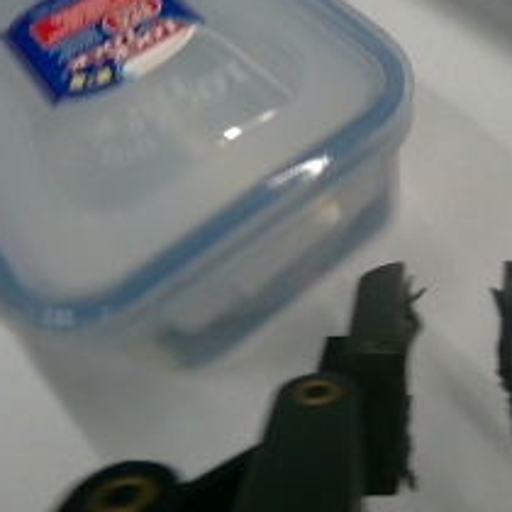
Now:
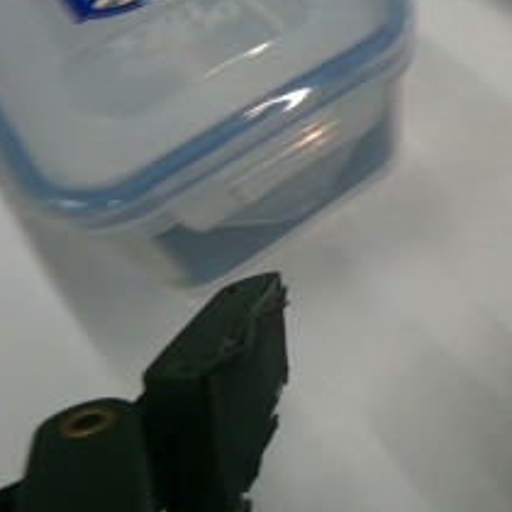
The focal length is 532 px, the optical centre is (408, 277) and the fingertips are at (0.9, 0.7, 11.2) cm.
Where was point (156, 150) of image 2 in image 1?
[147, 250]
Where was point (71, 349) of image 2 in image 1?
[65, 441]
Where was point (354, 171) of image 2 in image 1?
[354, 237]
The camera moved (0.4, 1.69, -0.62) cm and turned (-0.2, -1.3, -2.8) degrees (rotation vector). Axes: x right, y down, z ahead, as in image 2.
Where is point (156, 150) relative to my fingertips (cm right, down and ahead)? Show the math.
Same point in image 1: (147, 250)
Lens distortion: small
Without the rotation = (147, 250) rotated by (0.2, 1.3, 2.8) degrees = (163, 236)
Disparity in y = 236 - 150 = 86 px
Pixels from centre = 236 - 277 = -41 px
Depth = (focal length · move down - pixels from centre · move ahead) / disparity = (532 · 1.69 - (-41) · (-0.62)) / 86 = (899.08 - 25.42) / 86 = 873.66 / 86 = 10.2 cm
Right of the camera = (x - centre x) · depth / focal length = (156 - 408) · 10.2 / 532 = -4.8 cm
Down from the camera = (y - centre y) · depth / focal length = (150 - 277) · 10.2 / 532 = -2.4 cm
From the fingertips = (right, down, depth) - fingertips = (-4.8, -2.4, 10.2) - (0.9, 0.7, 11.2) = (-5.7, -3.1, -1.0) cm
Is that point where the fingertips would close? no
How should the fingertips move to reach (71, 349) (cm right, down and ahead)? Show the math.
Same point in image 1: (65, 441)
Lens distortion: small
Without the rotation = (65, 441) rotated by (0.2, 1.3, 2.8) degrees = (75, 420)
Disparity in y = 420 - 349 = 71 px
Pixels from centre = 420 - 277 = 143 px
Depth = (focal length · move down - pixels from centre · move ahead) / disparity = (532 · 1.69 - 143 · (-0.62)) / 71 = (899.08 - (-88.66)) / 71 = 987.74 / 71 = 13.9 cm
Right of the camera = (x - centre x) · depth / focal length = (71 - 408) · 13.9 / 532 = -8.8 cm
Down from the camera = (y - centre y) · depth / focal length = (349 - 277) · 13.9 / 532 = 1.9 cm
From the fingertips = (right, down, depth) - fingertips = (-8.8, 1.9, 13.9) - (0.9, 0.7, 11.2) = (-9.7, 1.2, 2.7) cm
Is that point where the fingertips would close? no
